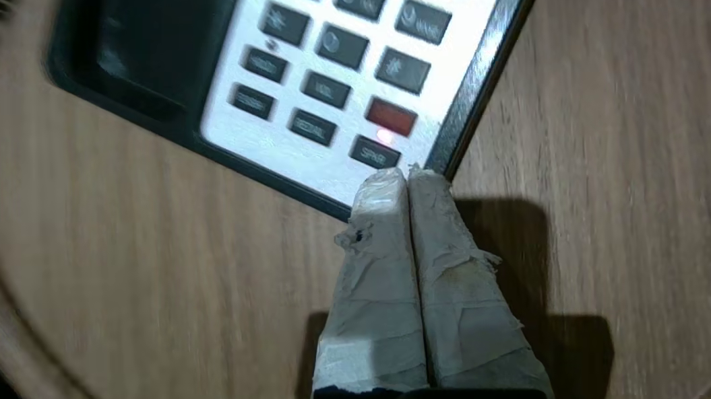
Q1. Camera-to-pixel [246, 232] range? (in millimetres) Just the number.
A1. 174

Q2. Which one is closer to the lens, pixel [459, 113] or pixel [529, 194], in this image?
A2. pixel [459, 113]

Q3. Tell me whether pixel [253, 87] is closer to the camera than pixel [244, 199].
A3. Yes

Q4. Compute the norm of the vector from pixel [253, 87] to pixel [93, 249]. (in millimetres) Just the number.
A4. 111

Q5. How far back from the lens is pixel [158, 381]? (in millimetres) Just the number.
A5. 186

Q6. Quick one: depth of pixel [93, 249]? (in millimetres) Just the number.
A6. 193

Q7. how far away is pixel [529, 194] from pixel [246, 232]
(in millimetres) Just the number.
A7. 109

